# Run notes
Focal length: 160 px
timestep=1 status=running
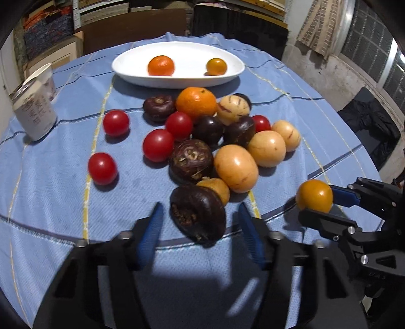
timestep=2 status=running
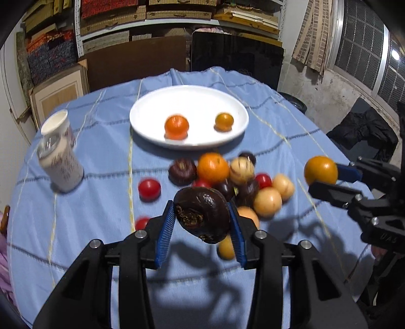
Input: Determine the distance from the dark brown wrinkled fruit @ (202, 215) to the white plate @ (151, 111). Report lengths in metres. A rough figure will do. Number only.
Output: 0.32
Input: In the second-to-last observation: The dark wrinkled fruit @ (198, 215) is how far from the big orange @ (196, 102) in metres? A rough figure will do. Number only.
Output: 0.11
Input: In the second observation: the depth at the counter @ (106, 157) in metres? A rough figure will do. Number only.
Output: 0.25
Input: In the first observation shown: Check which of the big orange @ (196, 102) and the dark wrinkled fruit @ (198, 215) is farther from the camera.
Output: big orange
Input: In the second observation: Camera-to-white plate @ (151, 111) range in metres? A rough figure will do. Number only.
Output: 0.34
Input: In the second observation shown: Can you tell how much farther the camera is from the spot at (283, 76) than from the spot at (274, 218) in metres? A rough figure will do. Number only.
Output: 1.16
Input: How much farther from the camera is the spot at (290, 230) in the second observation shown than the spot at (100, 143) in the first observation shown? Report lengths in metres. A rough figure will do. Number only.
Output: 0.03
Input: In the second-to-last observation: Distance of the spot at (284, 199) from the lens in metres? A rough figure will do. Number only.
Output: 0.14
